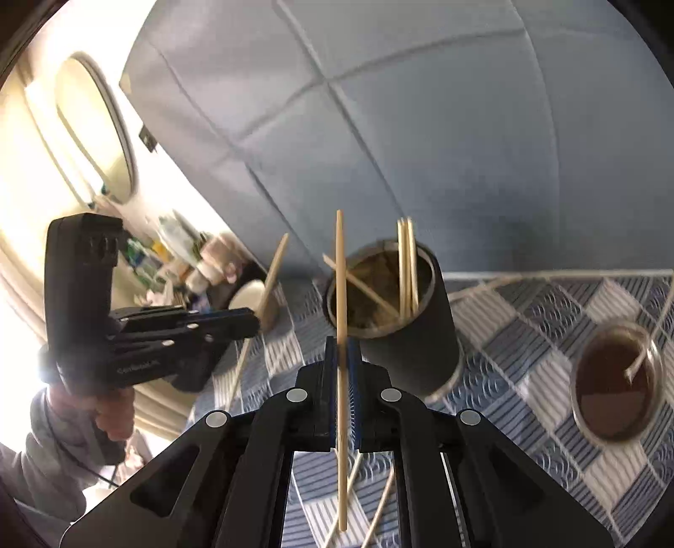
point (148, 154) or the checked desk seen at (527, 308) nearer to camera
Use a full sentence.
Looking at point (148, 154) and the checked desk seen at (527, 308), what sits nearer the lens is the checked desk seen at (527, 308).
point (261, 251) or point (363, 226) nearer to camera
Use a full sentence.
Looking at point (261, 251) and point (363, 226), what sits nearer the lens is point (363, 226).
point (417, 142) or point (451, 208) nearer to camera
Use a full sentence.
Looking at point (417, 142) and point (451, 208), what sits nearer the lens is point (417, 142).
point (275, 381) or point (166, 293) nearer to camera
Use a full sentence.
Looking at point (275, 381) and point (166, 293), what sits nearer the lens is point (275, 381).
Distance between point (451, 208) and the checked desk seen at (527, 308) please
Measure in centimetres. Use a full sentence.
In the real scene, point (451, 208) and the checked desk seen at (527, 308) are separated by 16.8 cm, point to point.
